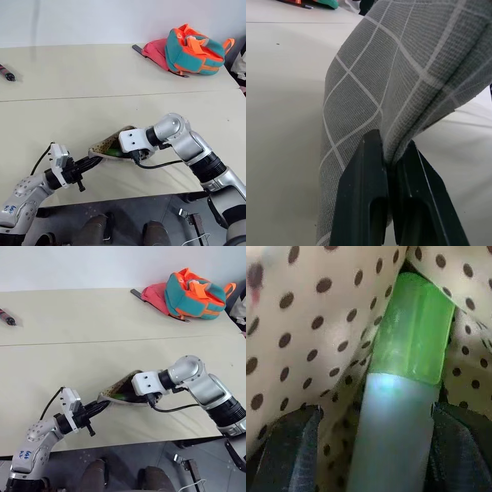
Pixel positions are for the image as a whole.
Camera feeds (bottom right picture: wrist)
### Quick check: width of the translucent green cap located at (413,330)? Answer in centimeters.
2.4 cm

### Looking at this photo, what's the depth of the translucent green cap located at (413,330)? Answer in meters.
Looks like 0.115 m.

